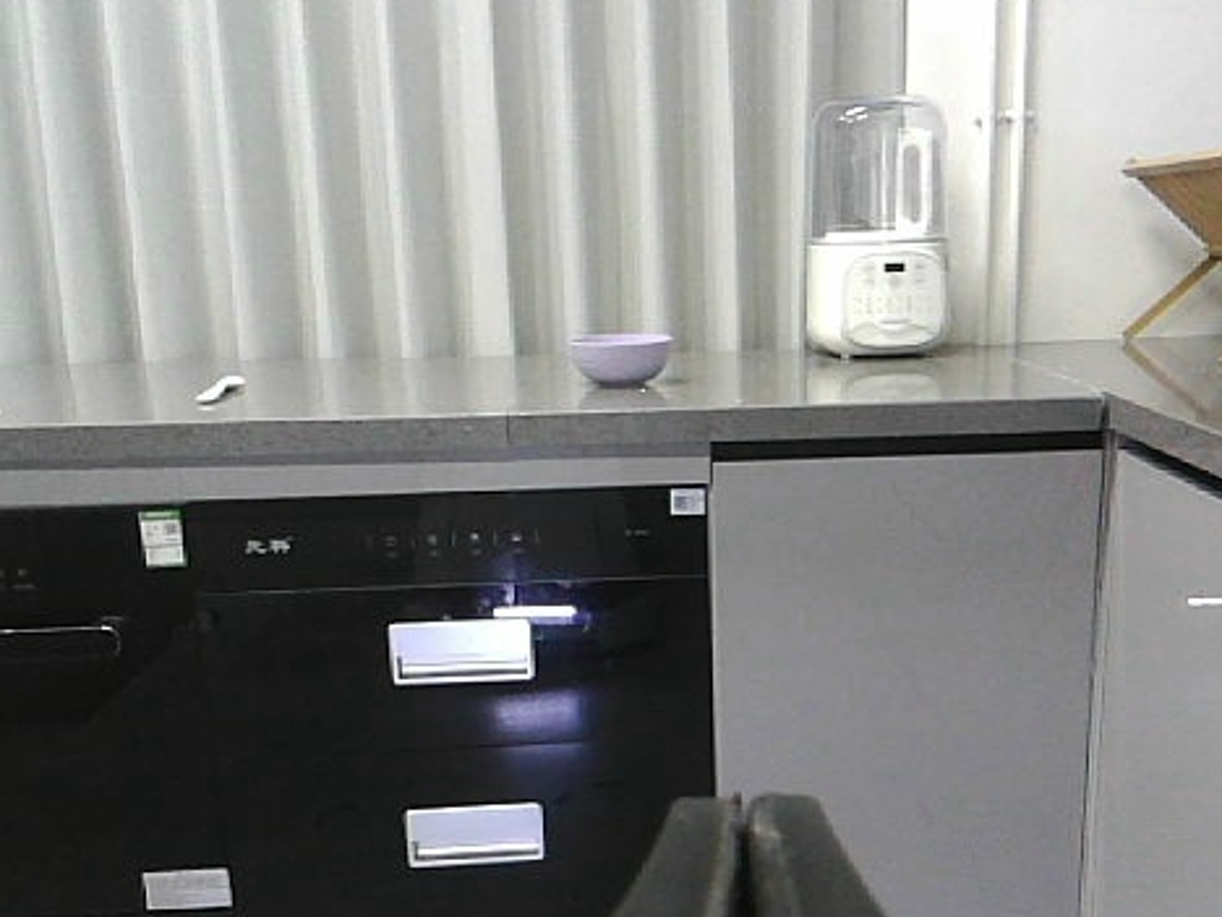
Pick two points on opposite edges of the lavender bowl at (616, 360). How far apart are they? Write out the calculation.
Real size ~ 11.6 cm
Edge pixels: (573, 360), (667, 360)
Size in the image = 667 - 573 = 94 px
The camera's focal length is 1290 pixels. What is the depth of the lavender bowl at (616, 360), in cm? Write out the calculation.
Depth = focal length * real size / size in the image = 1290 * 11.6 / 94 = 159.2 cm
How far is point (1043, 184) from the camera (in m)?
2.00
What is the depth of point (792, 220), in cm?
201.6
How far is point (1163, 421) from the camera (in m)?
1.32
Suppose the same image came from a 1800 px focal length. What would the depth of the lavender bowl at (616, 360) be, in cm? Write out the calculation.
Depth = focal length * real size / size in the image = 1800 * 11.6 / 94 = 222.1 cm
